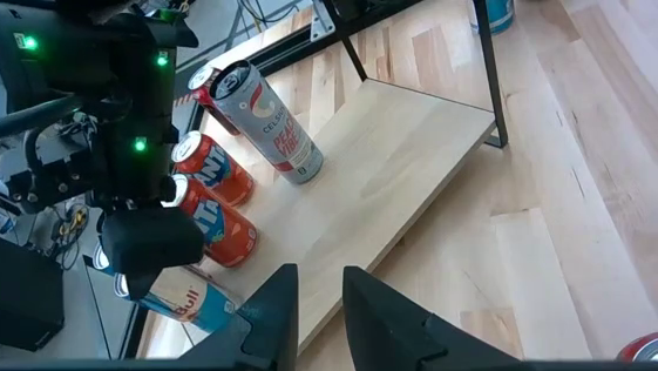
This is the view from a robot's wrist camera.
<question>in gripper-cam coordinates, is the tall can near <248, 100> an up move or a down move?</question>
<answer>Up.</answer>
<question>Robot, how far forward along the approach axis is the tall can near <248, 100> from your fingertips? Roughly is fine.</question>
<answer>0.30 meters.</answer>
<question>In gripper-forward terms, how far away is the red can near <229, 230> from the tips? Roughly is fine.</question>
<answer>0.30 meters.</answer>
